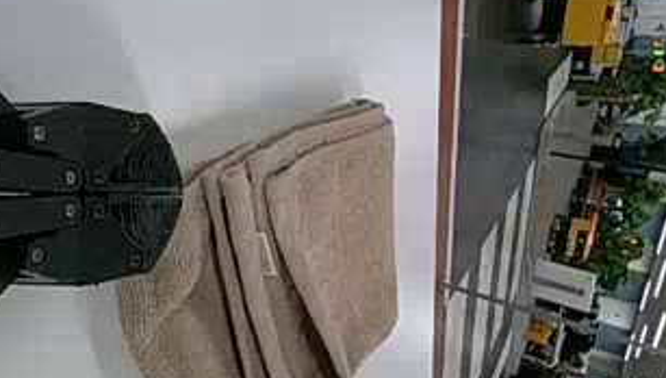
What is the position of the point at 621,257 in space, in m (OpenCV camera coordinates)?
(6.015, 1.426, 9.641)

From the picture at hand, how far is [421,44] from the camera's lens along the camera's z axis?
0.470 meters

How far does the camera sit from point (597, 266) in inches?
375.73

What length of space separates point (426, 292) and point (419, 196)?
6.11 inches

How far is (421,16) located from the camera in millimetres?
458

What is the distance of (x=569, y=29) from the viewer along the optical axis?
4222mm

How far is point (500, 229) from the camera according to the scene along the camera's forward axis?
5296 millimetres

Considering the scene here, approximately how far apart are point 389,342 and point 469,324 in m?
4.723

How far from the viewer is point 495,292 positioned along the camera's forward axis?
19.046ft

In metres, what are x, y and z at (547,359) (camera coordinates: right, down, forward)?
(4.000, 3.175, 8.622)

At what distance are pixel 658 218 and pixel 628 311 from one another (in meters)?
2.844

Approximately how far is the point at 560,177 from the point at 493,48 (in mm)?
5954

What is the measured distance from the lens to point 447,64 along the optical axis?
291.4 cm

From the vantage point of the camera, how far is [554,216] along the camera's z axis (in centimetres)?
909.5

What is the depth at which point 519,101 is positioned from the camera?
4.964 meters

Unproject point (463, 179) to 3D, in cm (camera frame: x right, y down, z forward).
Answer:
(103.0, -7.7, 371.0)
